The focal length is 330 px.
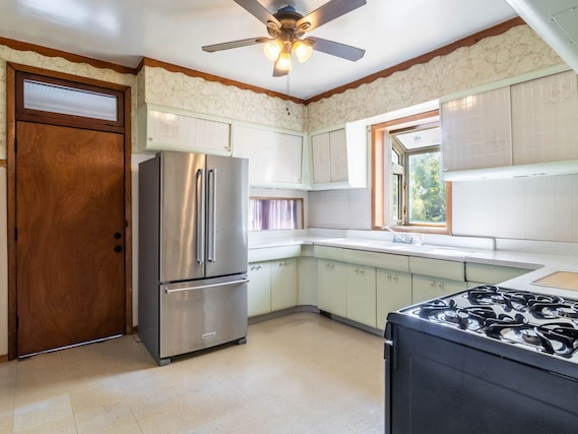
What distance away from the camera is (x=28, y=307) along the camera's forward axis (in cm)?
280

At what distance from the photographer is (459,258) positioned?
261 cm

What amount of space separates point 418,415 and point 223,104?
334cm

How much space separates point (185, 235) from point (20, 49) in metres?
2.11

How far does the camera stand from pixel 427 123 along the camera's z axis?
358 centimetres

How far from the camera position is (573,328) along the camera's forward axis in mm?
1078

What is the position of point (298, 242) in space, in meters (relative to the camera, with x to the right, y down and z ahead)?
(0.10, 0.29, 3.88)

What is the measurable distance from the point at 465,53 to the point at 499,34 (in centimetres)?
26

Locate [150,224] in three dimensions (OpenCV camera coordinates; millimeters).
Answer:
(-1208, 62, 2854)

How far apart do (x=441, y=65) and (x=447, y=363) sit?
280cm

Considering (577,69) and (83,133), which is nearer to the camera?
(577,69)

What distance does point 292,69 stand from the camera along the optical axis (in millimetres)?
3443

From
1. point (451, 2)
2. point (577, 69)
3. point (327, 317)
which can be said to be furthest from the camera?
point (327, 317)

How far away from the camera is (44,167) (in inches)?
113

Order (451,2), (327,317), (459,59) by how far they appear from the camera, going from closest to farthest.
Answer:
(451,2)
(459,59)
(327,317)

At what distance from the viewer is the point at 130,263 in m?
3.25

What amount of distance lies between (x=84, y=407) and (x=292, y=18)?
2.86 m

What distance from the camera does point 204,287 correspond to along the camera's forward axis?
9.30 feet

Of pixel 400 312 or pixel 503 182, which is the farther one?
pixel 503 182

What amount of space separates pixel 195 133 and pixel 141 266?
1.43 m

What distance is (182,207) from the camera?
108 inches

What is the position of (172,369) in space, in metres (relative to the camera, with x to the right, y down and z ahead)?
(-0.92, 1.20, 2.59)
